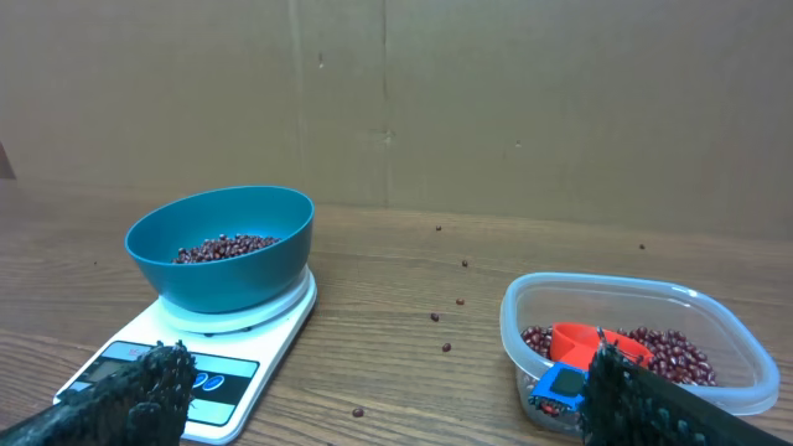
Q: L/R offset to the white scale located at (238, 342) from the tips?
Options: right 132 mm | left 132 mm
A: left 132 mm
Q: If you want to line up with the orange scoop, is it a left or a right move?
Options: left | right
A: right
Q: Work out how far left or right the blue bowl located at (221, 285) is from the claw.
Options: right 138 mm | left 138 mm
A: left 138 mm
Q: find the forward offset of the orange scoop from the fingertips along the tool axis
Options: 123 mm | 211 mm
A: 123 mm
